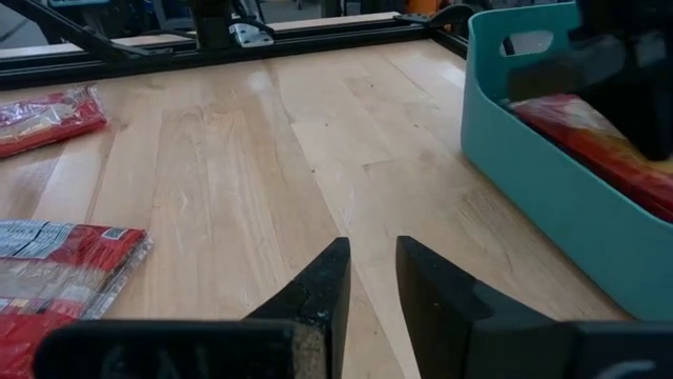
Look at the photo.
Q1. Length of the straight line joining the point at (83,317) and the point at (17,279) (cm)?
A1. roughly 5.8cm

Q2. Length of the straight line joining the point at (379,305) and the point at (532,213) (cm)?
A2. roughly 13.9cm

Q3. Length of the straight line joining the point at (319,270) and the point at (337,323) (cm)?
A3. roughly 1.5cm

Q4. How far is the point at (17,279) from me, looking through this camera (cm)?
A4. roughly 21.2cm

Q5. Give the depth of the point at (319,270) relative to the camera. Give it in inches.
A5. roughly 3.1in

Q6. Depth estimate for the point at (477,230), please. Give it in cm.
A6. roughly 25.9cm

